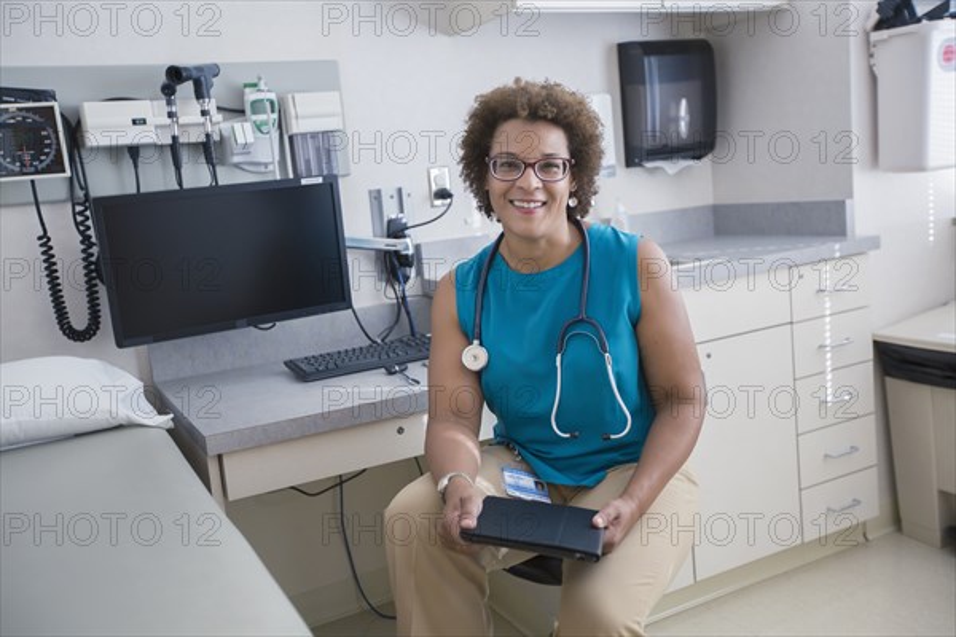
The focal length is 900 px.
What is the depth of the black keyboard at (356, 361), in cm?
214.6
